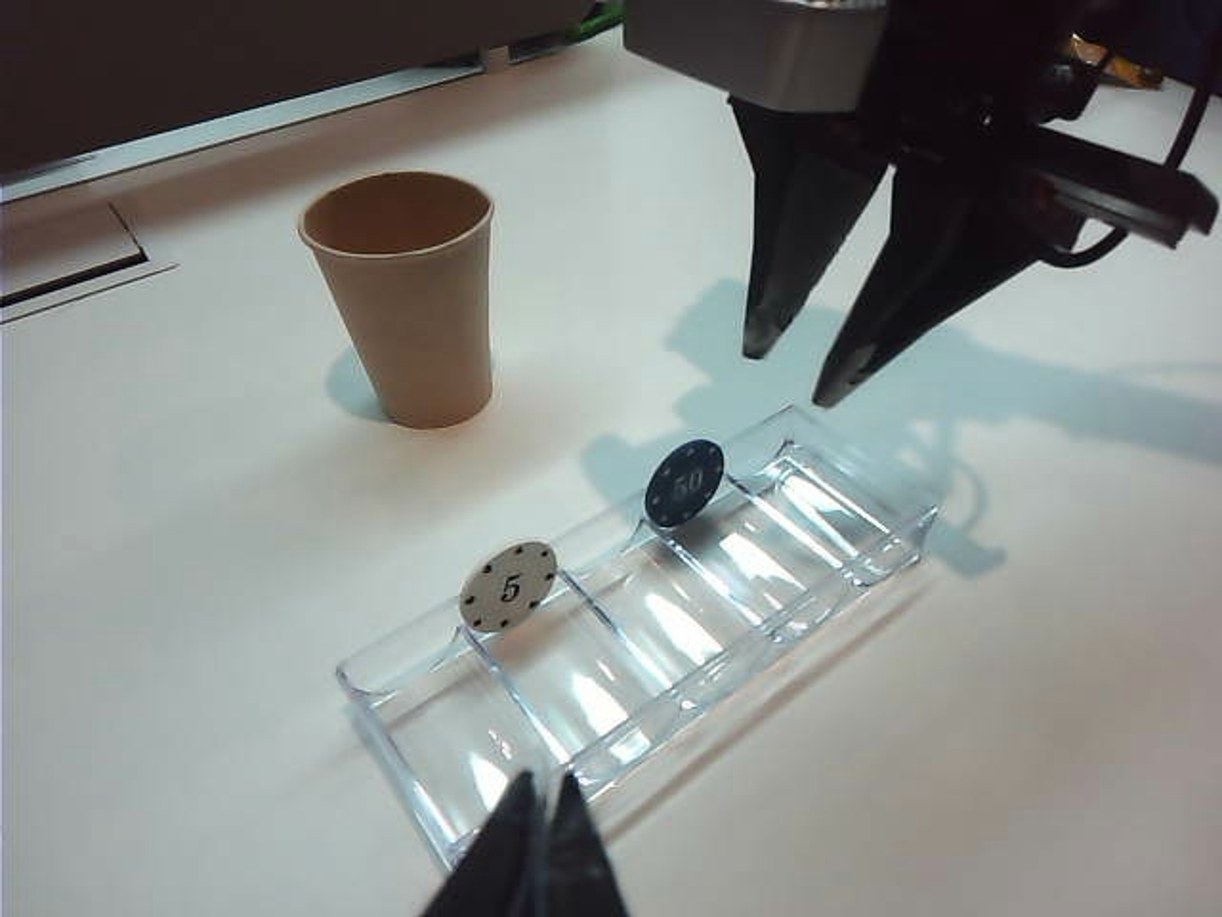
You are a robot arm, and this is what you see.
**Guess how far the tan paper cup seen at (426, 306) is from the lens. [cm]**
34.3

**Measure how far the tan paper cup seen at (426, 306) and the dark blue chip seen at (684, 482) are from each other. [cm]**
12.3

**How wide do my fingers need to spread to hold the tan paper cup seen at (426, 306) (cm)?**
6.1

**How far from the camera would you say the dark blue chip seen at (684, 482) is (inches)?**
13.0

